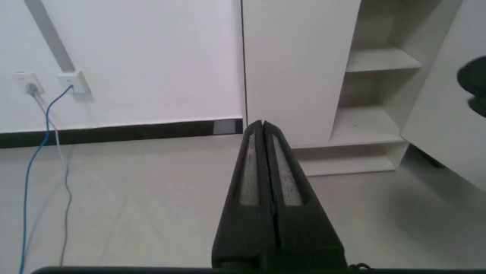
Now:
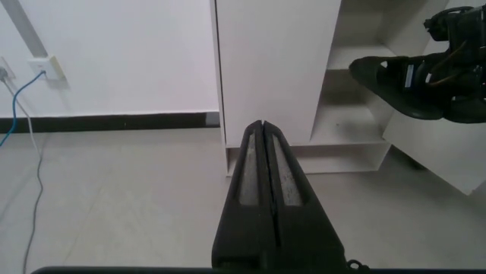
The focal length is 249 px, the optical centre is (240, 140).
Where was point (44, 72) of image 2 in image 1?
[72, 86]
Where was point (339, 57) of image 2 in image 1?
[355, 60]
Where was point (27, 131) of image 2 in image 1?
[55, 143]
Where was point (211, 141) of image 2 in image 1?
[230, 148]
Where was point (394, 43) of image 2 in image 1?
[407, 45]
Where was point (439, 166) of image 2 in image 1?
[461, 161]
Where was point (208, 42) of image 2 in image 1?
[226, 51]
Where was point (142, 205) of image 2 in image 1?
[168, 210]
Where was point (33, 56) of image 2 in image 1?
[62, 71]
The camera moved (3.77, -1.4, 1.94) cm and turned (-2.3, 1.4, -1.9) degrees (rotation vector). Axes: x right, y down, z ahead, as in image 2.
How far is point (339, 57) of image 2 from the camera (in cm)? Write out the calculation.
Same point in image 1: (355, 60)
Lens distortion: small
With the camera's turn undone = (355, 60) rotated by (2.3, -1.4, 1.9) degrees = (352, 54)
Disparity in x = 352 - 339 = 13 px
Pixels from centre = 352 - 240 = 112 px
Depth = (focal length * move right - pixels from centre * move ahead) / disparity = (249 * 3.77 - 112 * 1.94) / 13 = (938.73 - 217.28) / 13 = 721.45 / 13 = 55.5 cm
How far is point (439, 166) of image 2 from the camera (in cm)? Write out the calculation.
Same point in image 1: (461, 161)
Lens distortion: too large to triangulate
Depth ~ 49.6 cm
